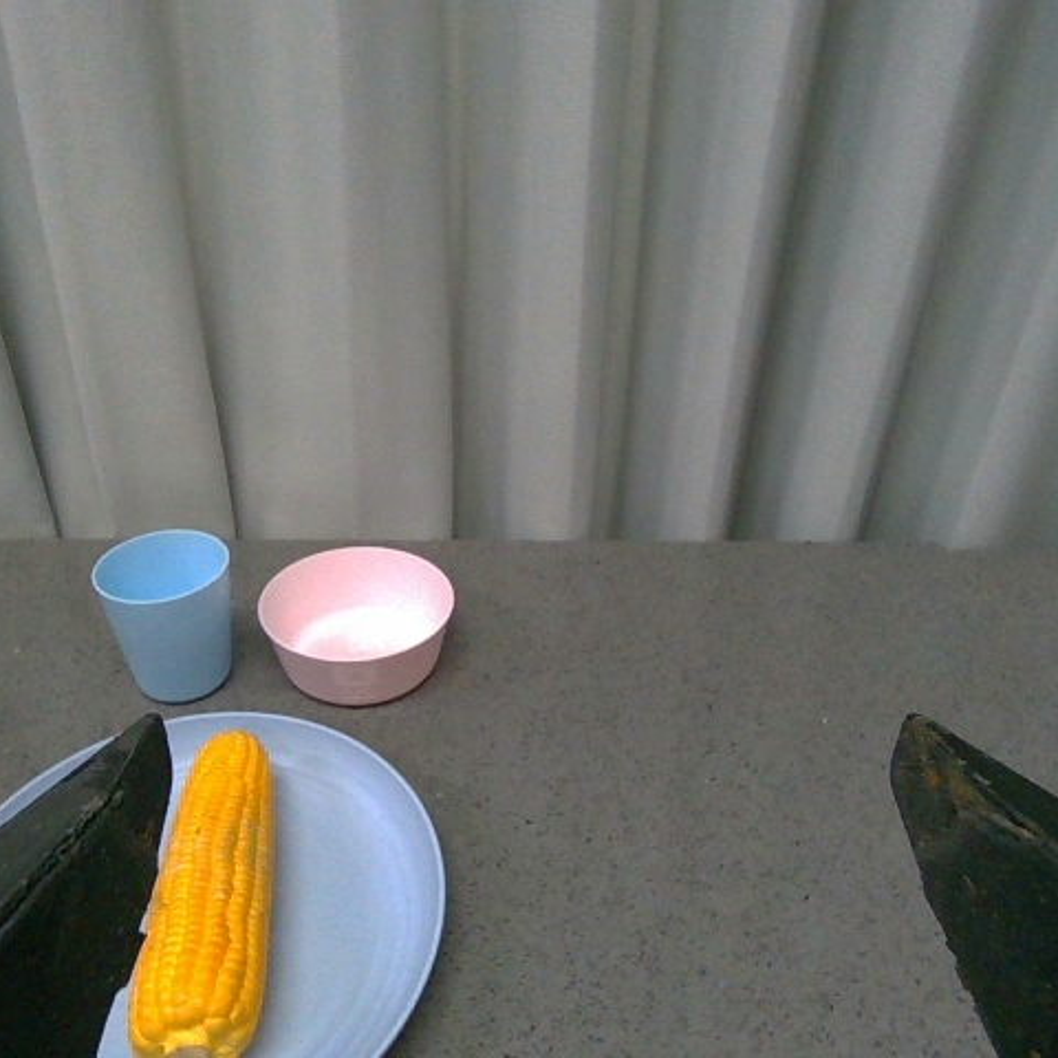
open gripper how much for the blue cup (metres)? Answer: Looks like 0.068 m.
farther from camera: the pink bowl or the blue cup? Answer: It would be the pink bowl.
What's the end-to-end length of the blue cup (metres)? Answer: 0.103 m or so.
